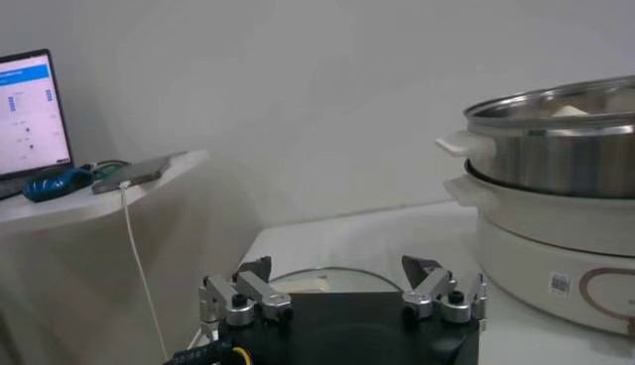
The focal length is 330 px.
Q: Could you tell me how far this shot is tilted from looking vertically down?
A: 75 deg
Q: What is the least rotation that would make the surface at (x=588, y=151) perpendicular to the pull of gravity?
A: 89 deg
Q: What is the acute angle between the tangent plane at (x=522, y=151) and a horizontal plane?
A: 88 deg
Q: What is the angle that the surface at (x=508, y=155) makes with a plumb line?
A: 2 deg
